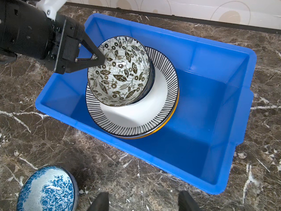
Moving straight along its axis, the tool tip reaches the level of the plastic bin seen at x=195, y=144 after 19.3 cm.
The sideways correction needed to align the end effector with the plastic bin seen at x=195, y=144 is 11.4 cm to the right.
